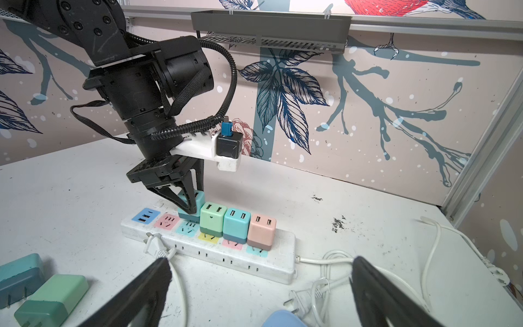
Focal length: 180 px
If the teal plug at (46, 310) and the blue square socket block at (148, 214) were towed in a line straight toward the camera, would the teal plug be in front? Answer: yes
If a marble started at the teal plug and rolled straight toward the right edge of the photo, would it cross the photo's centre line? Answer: yes
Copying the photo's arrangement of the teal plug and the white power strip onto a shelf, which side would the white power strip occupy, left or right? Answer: right
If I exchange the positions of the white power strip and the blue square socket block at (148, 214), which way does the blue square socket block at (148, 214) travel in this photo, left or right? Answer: right
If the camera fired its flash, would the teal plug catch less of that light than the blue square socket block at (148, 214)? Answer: no
